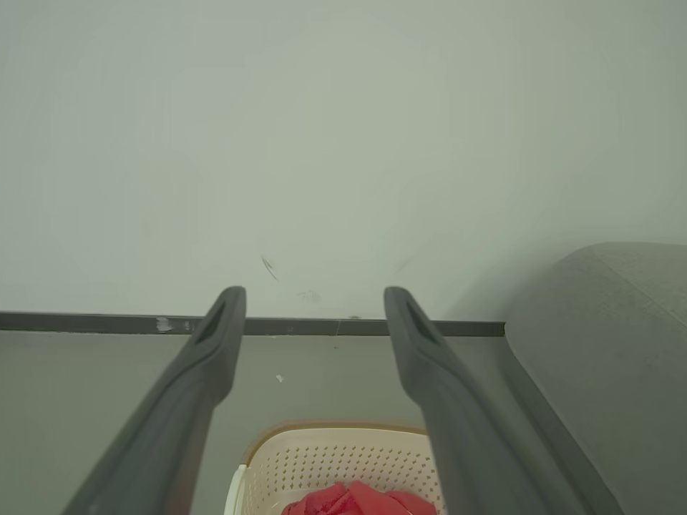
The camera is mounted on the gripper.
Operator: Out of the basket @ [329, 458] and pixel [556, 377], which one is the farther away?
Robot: That's pixel [556, 377].
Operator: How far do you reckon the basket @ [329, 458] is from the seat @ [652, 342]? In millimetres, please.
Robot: Somewhere around 456 mm.
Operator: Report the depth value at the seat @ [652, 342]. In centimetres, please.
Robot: Depth: 46.4 cm.
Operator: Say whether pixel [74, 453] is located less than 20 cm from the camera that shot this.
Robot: no
